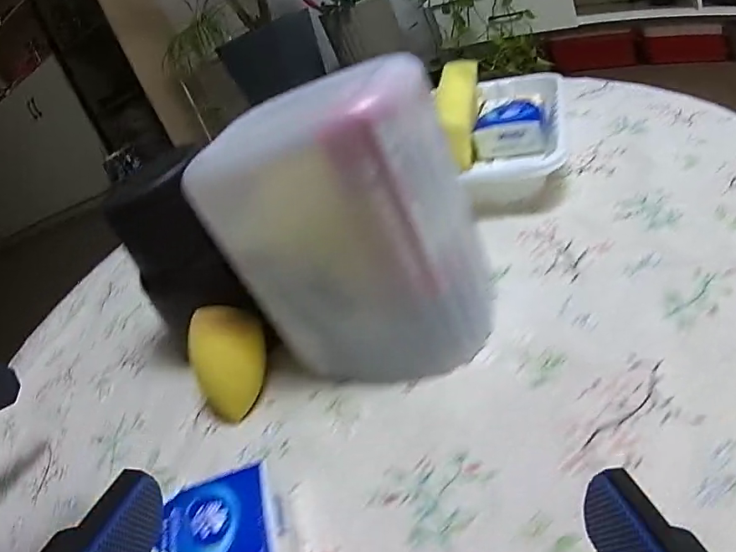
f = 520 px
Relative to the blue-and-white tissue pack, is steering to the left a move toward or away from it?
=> Toward
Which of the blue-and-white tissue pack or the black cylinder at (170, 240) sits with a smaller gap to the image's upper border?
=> The black cylinder
